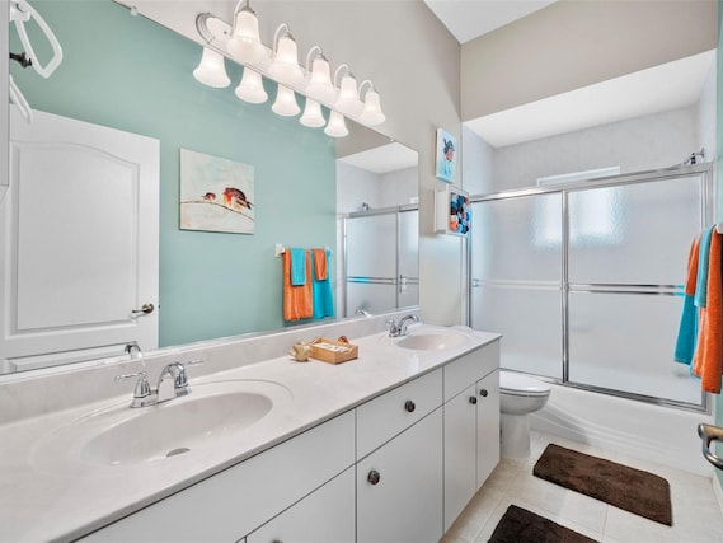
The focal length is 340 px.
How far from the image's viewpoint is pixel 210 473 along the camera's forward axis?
670 millimetres

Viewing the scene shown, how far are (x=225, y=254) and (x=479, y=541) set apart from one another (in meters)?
1.62

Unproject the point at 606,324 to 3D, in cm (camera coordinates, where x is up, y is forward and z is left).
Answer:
(-37, 233, -171)

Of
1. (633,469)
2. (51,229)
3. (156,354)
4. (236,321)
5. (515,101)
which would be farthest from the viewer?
(515,101)

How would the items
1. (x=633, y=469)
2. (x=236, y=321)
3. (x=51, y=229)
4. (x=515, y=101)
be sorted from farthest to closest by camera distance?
(x=515, y=101) → (x=633, y=469) → (x=236, y=321) → (x=51, y=229)

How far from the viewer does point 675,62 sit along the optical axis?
1.94 metres

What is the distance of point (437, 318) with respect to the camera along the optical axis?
2.48 meters

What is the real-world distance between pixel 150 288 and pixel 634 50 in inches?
115

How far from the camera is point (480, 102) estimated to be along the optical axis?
2688 mm

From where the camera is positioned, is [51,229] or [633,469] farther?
[633,469]

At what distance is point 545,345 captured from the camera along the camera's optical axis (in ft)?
8.53

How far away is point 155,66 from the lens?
1.12 m

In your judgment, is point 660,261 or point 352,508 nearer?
point 352,508

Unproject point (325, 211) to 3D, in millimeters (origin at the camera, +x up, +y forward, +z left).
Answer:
(292, 1684, 170)

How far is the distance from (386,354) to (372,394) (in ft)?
1.58

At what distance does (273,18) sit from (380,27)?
2.68 feet

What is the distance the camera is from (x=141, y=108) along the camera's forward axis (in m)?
1.08

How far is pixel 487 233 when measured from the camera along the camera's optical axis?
287 centimetres

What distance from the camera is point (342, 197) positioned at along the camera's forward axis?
70.6 inches

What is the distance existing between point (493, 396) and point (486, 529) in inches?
23.4

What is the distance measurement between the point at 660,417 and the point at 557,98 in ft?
7.22

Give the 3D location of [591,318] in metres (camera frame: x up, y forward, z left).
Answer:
(-0.34, 2.39, -1.65)

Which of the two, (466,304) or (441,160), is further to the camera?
(466,304)
